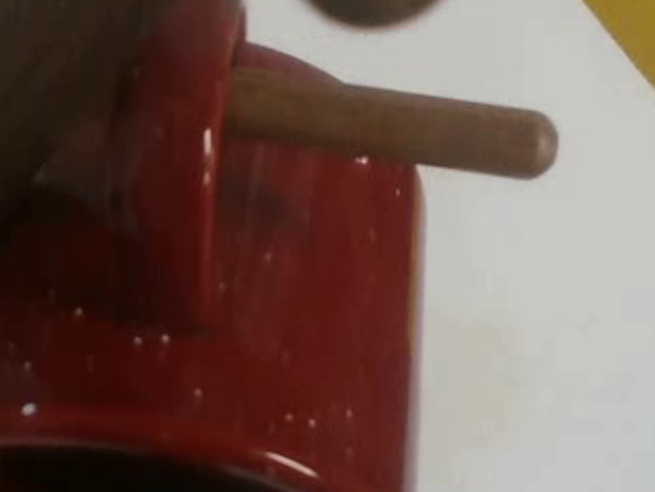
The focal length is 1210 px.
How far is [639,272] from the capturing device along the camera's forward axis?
429mm

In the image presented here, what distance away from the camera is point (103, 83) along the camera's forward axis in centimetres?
14.7

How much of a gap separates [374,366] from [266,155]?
3.9 centimetres

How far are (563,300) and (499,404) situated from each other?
0.177 feet

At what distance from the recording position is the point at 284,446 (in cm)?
16.1

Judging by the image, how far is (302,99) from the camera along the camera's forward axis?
0.155 m

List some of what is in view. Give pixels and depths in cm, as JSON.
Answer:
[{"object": "low peg", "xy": [396, 133], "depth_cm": 15.5}, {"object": "red speckled mug", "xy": [256, 332], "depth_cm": 17.3}]

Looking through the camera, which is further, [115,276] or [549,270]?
[549,270]

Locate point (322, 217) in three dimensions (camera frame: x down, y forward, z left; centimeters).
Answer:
(-0.5, 19.5, 0.1)

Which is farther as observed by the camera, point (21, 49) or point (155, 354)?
point (155, 354)

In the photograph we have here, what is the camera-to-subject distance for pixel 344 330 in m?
0.185

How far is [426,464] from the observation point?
33.7 cm

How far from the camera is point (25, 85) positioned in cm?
14.7

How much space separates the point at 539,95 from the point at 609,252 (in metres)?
0.063

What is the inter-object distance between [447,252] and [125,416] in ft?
0.770

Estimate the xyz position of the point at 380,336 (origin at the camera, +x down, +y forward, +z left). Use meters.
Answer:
(0.014, 0.192, -0.008)

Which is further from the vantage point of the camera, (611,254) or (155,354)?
(611,254)

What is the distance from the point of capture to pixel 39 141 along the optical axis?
156mm
